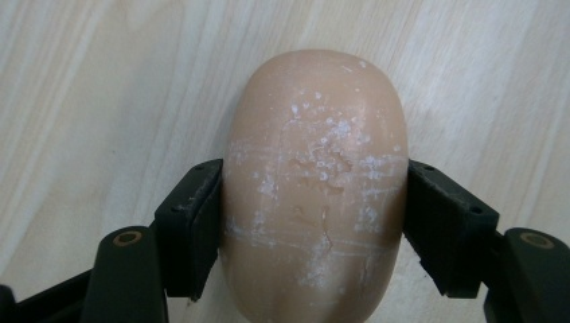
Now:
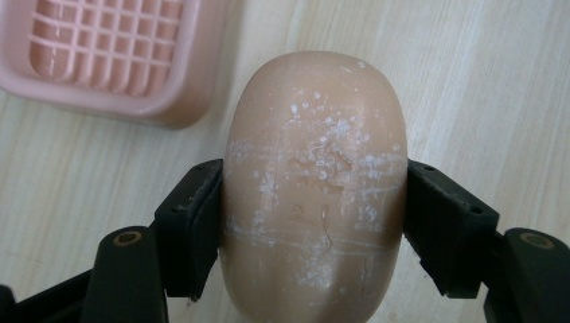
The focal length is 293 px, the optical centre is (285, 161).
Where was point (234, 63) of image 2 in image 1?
out of view
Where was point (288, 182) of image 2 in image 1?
moved
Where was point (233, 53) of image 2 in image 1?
out of view
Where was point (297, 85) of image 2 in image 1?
moved
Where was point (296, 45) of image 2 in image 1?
out of view
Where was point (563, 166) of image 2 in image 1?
out of view
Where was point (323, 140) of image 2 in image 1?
moved
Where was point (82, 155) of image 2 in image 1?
out of view
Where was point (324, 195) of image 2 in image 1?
moved
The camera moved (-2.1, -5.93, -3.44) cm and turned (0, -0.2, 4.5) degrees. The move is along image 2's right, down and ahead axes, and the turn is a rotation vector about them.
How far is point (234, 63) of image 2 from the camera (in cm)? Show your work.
In image 1: out of view, so can't triangulate
Depth by eye ~ 14.6 cm
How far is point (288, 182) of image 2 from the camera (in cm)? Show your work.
In image 1: it moved, so can't triangulate
Depth by eye ~ 7.5 cm
